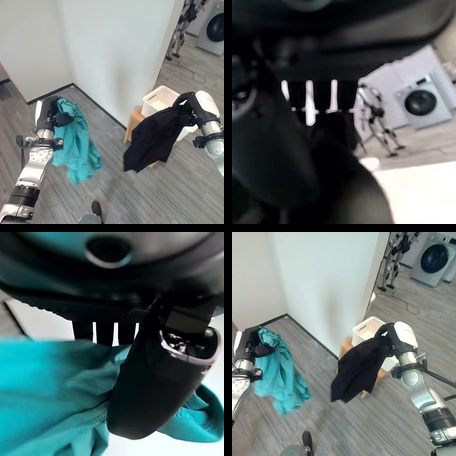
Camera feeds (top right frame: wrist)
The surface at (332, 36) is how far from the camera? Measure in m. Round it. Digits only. 0.06
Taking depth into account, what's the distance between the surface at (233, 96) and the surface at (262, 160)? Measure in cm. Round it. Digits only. 3
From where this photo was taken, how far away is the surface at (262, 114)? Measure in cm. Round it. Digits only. 6
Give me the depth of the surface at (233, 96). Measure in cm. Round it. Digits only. 6
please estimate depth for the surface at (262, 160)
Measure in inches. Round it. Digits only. 3
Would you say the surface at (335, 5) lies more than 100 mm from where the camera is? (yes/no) No
